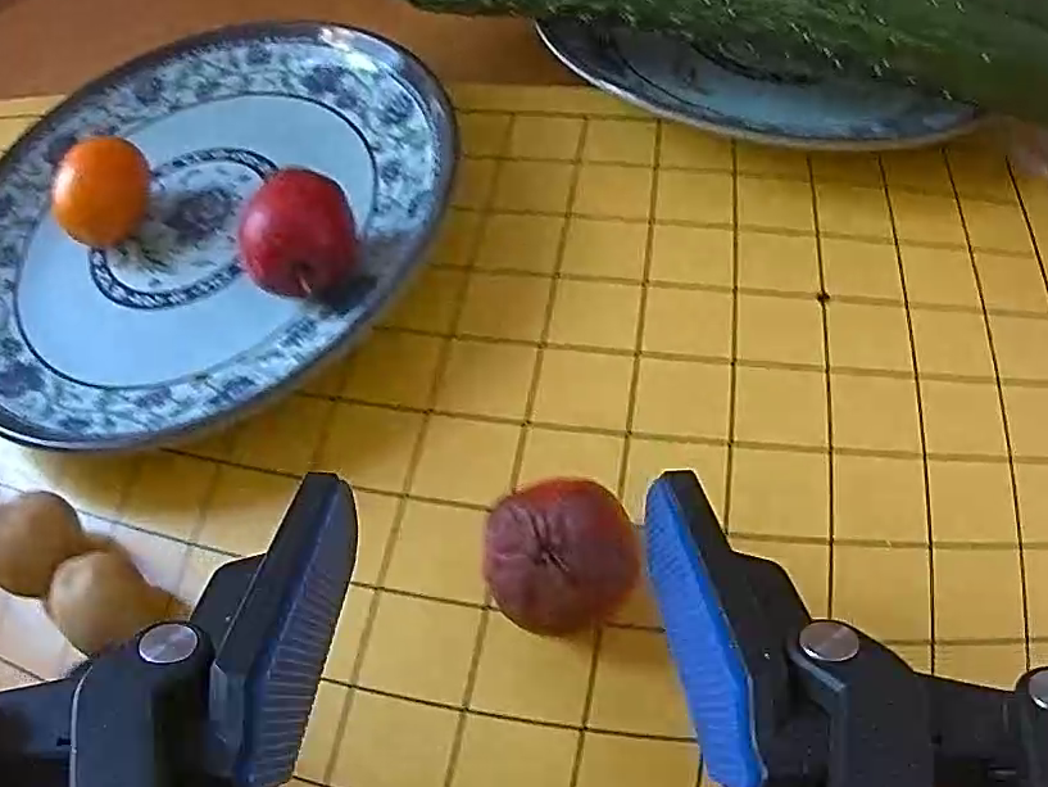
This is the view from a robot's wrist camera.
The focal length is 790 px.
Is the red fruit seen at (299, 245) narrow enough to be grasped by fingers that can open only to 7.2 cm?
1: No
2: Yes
2: Yes
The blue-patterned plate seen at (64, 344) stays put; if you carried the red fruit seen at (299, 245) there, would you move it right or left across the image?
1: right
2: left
2: left
